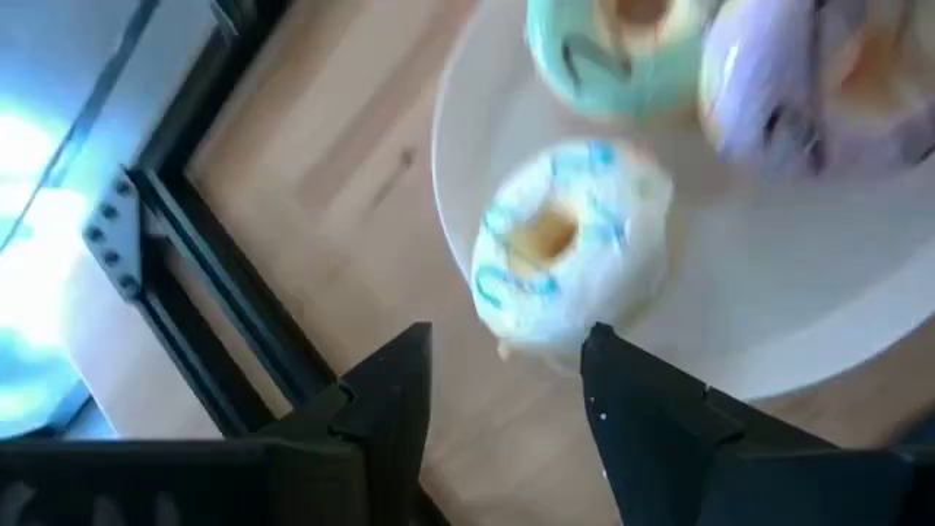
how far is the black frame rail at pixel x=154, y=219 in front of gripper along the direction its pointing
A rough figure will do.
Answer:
7 inches
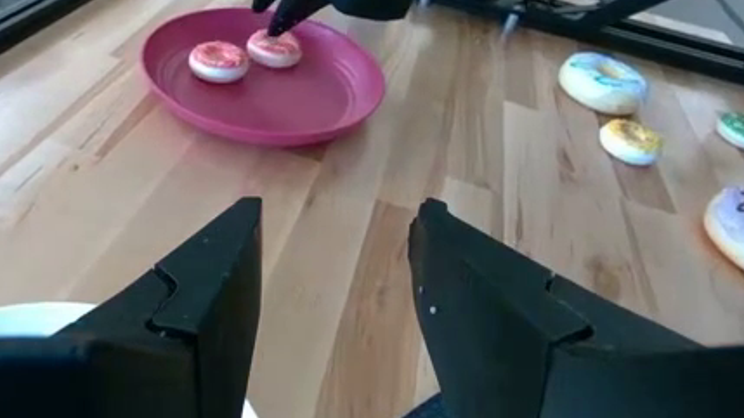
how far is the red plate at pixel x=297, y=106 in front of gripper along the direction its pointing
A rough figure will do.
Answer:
13 inches
